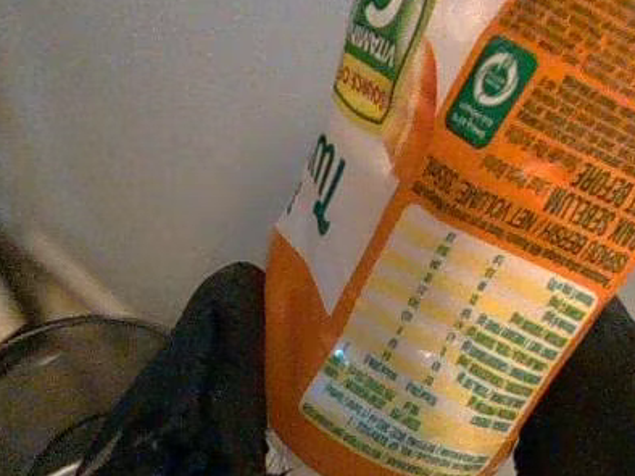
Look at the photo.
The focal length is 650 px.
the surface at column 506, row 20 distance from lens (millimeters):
56
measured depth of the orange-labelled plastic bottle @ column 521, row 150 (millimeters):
57
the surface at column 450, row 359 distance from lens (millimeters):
64
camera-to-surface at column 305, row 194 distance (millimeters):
73
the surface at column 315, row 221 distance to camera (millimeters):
70
